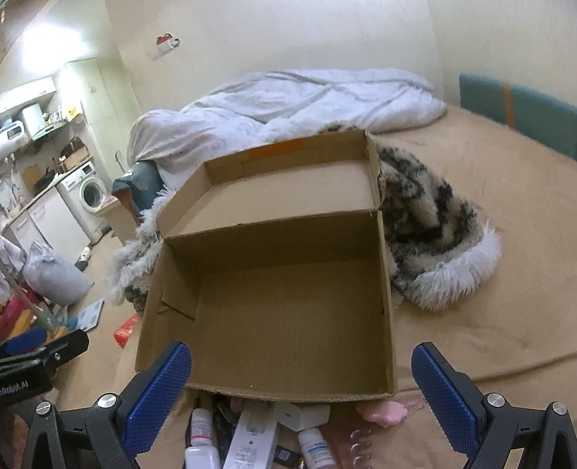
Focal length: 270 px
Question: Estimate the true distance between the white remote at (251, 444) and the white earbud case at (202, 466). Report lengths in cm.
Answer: approx 6.8cm

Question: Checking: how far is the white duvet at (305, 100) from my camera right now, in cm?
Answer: Approximately 112.2cm.

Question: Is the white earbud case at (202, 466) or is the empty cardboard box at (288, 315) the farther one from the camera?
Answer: The empty cardboard box lies farther out.

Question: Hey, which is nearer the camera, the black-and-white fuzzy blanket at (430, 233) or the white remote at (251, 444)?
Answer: The closer one is the white remote.

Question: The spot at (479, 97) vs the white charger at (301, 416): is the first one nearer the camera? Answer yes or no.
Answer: No

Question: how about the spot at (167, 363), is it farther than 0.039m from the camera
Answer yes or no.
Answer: Yes

